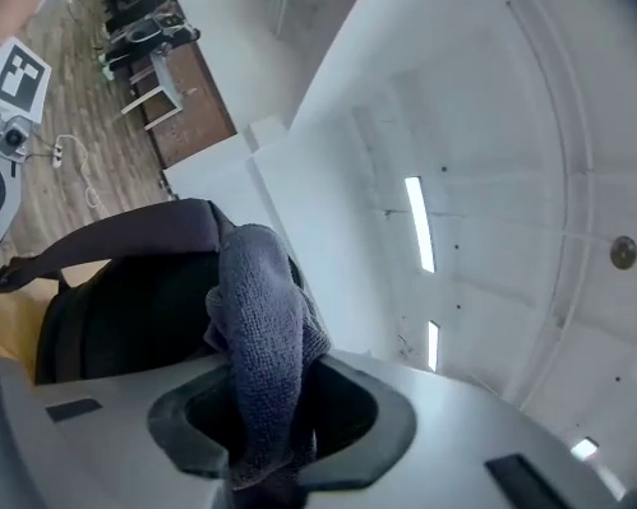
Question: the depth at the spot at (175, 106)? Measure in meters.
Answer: I'd estimate 2.224 m.

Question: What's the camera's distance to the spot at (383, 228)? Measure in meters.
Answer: Roughly 3.705 m.

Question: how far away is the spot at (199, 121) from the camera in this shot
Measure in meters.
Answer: Approximately 2.462 m.

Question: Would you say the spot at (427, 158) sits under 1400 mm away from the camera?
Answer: No

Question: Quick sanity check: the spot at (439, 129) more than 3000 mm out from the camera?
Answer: No

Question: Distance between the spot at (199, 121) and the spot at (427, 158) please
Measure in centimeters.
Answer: Straight line: 353.6 cm.

